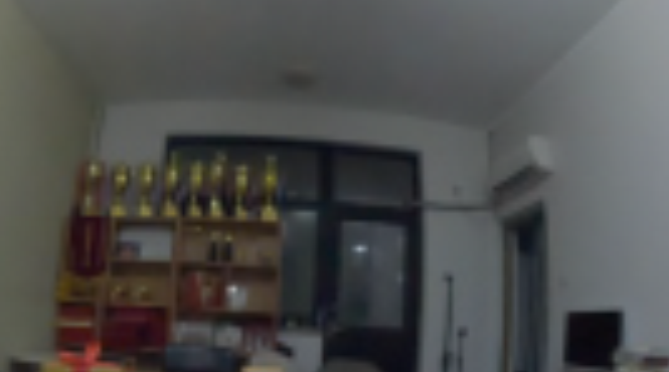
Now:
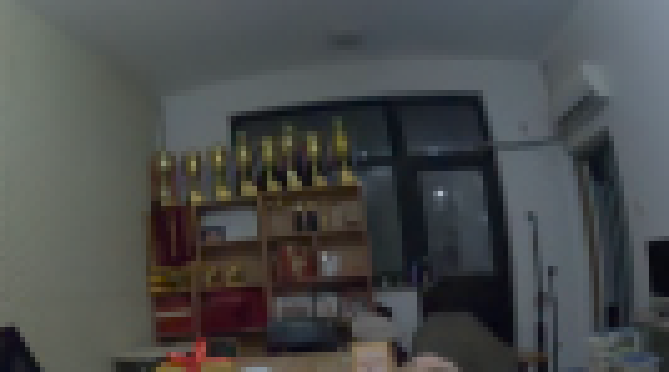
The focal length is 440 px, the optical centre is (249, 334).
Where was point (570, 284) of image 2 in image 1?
[480, 346]
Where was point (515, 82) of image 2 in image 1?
[457, 147]
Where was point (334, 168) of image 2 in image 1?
[258, 203]
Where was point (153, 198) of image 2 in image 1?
[75, 204]
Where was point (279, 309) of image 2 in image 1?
[180, 334]
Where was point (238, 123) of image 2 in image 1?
[173, 144]
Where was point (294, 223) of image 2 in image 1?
[209, 252]
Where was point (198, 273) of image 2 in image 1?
[106, 287]
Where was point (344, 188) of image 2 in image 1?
[265, 224]
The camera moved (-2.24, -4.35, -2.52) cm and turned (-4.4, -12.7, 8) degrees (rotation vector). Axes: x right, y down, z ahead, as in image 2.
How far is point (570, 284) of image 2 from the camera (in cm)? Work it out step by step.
In image 1: (480, 346)
Lens distortion: too large to triangulate
Depth ≈ 321.6 cm
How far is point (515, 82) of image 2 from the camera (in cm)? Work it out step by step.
In image 1: (457, 147)
Lens distortion: too large to triangulate
Depth ≈ 305.9 cm
